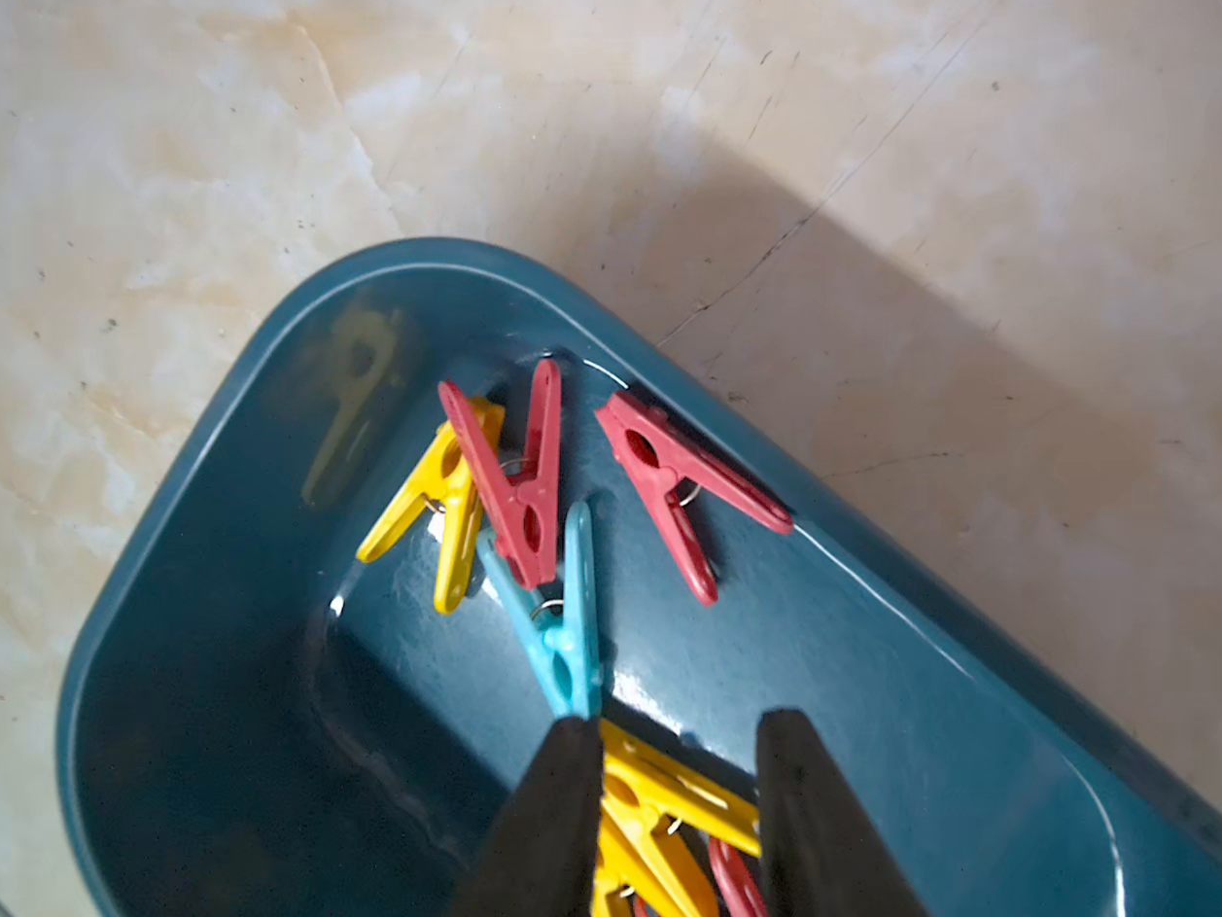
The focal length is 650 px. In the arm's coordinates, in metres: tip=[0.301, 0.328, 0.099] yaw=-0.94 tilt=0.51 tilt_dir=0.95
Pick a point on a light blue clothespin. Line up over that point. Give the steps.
Light blue clothespin: pixel (558, 640)
Going straight down, the gripper lands at: (725, 603)
Gap right in the picture ≈ -0.044 m
Gap up in the picture ≈ -0.009 m
Picture right, in the arm's axes = (cos(yaw), sin(yaw)) = (cos(-0.94), sin(-0.94)) = (0.590, -0.808)
Picture up, in the arm's axes = (-sin(yaw), cos(yaw)) = (0.808, 0.590)
Move = gap right × picture right + gap up × picture up = -0.044 × (0.590, -0.808) + (-0.009) × (0.808, 0.590) = (-0.033, 0.030) m
Goal = tip + move = (0.301, 0.328) + (-0.033, 0.030) = (0.268, 0.358) m
Distance to move = √((-0.033)² + 0.030²) = 0.045 m
Lined up to begin with (within 0.02 m)? 0.045 ≥ 0.02, so no
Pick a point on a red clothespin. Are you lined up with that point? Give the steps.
Red clothespin: pixel (655, 458)
Going straight down, the gripper lands at: (725, 603)
Gap right in the picture ≈ -0.016 m
Gap up in the picture ≈ 0.037 m
Picture right, in the arm's axes = (cos(yaw), sin(yaw)) = (cos(-0.94), sin(-0.94)) = (0.590, -0.808)
Picture up, in the arm's axes = (-sin(yaw), cos(yaw)) = (0.808, 0.590)
Move = gap right × picture right + gap up × picture up = -0.016 × (0.590, -0.808) + 0.037 × (0.808, 0.590) = (0.020, 0.035) m
Goal = tip + move = (0.301, 0.328) + (0.020, 0.035) = (0.321, 0.363) m
Distance to move = √(0.020² + 0.035²) = 0.040 m
Lined up (within 0.02 m)? 0.040 ≥ 0.02, so no
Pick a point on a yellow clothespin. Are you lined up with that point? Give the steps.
Yellow clothespin: pixel (441, 486)
Going straight down, the gripper lands at: (725, 603)
Gap right in the picture ≈ -0.077 m
Gap up in the picture ≈ 0.029 m
Picture right, in the arm's axes = (cos(yaw), sin(yaw)) = (cos(-0.94), sin(-0.94)) = (0.590, -0.808)
Picture up, in the arm's axes = (-sin(yaw), cos(yaw)) = (0.808, 0.590)
Move = gap right × picture right + gap up × picture up = -0.077 × (0.590, -0.808) + 0.029 × (0.808, 0.590) = (-0.022, 0.079) m
Goal = tip + move = (0.301, 0.328) + (-0.022, 0.079) = (0.279, 0.407) m
Distance to move = √((-0.022)² + 0.079²) = 0.082 m
Lined up (within 0.02 m)? 0.082 ≥ 0.02, so no
